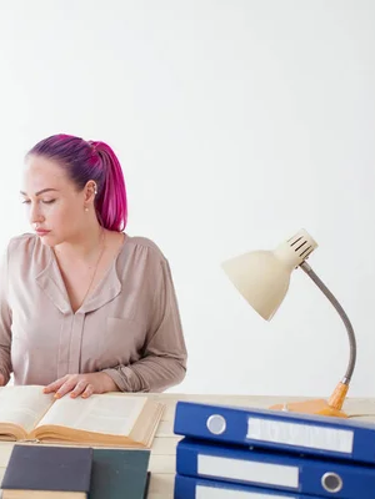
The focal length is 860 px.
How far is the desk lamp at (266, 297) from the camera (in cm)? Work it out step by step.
Edge pixels: (281, 243), (345, 417)
Real span ≈ 37.3 cm
Apparent span = √((345 − 281)² + (417 − 243)²) = 185 px
Distance from the camera = focal length × real span ÷ apparent span = 860 × 37.3 ÷ 185 = 173.4 cm
